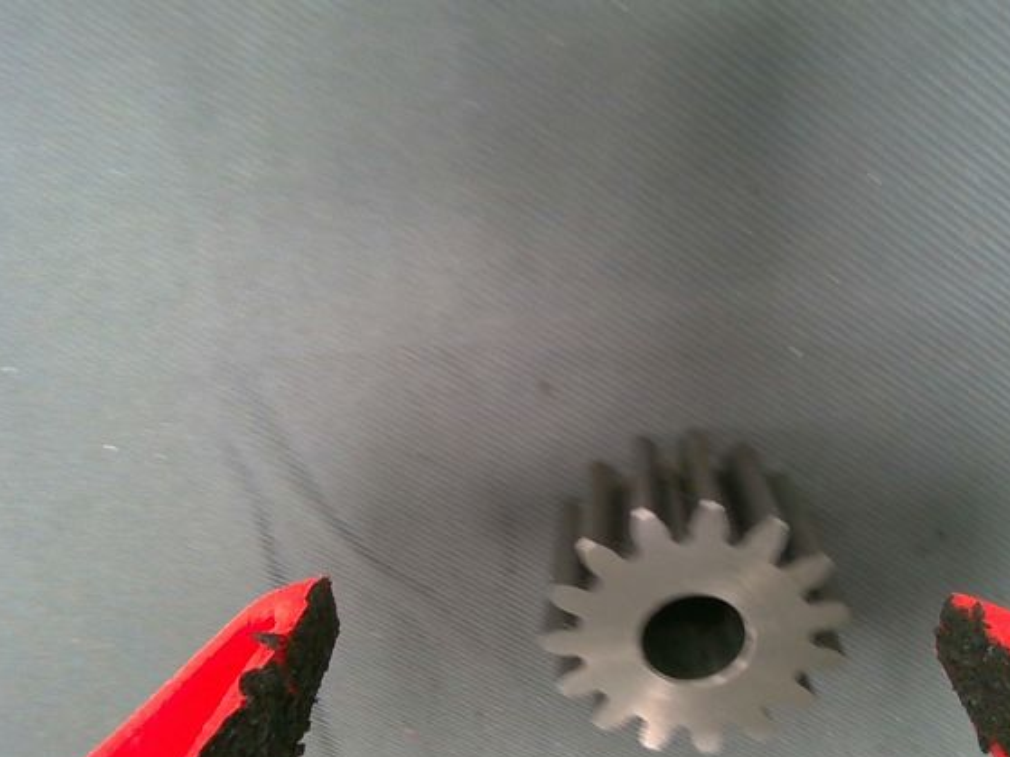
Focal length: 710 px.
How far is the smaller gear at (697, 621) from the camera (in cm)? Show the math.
Actual size ≈ 4.5 cm
Edges: (674, 734), (732, 451)
Size in the image = √((732 - 674)² + (734 - 451)²) = 289 px
Depth = focal length × actual size / size in the image = 710 × 4.5 / 289 = 11.1 cm
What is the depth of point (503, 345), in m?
0.109
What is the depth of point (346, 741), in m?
0.146
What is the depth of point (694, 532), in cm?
9.2
